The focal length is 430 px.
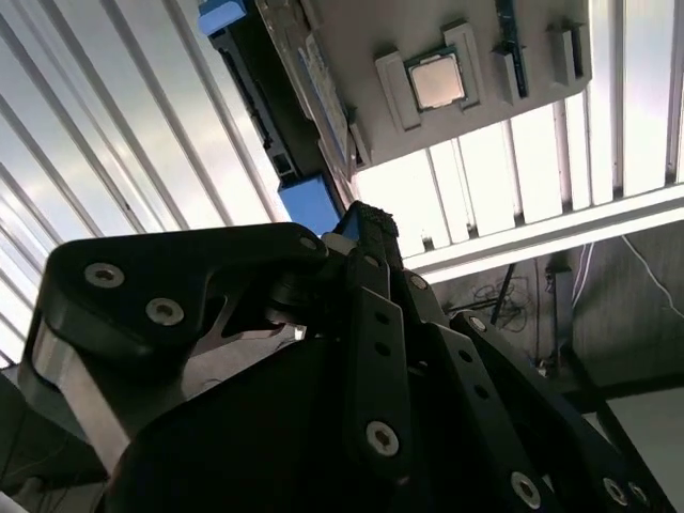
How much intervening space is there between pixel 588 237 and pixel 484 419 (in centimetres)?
35.3

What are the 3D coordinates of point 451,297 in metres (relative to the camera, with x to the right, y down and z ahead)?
(0.379, 0.146, 1.442)

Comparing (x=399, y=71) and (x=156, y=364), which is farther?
(x=399, y=71)

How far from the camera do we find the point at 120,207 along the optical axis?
1.219 ft

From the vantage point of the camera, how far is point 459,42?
0.907 ft

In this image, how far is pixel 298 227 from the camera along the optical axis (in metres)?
0.116

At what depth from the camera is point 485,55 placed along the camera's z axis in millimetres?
287

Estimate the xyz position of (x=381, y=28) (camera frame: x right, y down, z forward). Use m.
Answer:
(0.027, -0.150, 0.280)

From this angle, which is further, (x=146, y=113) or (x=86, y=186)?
(x=86, y=186)

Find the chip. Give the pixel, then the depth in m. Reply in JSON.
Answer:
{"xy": [438, 79], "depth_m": 0.289}

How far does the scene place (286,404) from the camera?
7.1cm

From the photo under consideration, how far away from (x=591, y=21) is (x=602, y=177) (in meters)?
0.120

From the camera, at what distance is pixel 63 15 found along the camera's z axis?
0.291m

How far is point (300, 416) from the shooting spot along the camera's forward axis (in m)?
0.071

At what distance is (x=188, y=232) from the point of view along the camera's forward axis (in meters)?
0.093

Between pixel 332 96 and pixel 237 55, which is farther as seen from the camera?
pixel 332 96

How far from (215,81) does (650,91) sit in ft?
1.047

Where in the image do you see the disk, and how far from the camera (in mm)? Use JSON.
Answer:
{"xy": [267, 106], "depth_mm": 168}

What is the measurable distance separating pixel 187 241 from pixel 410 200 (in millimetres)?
287
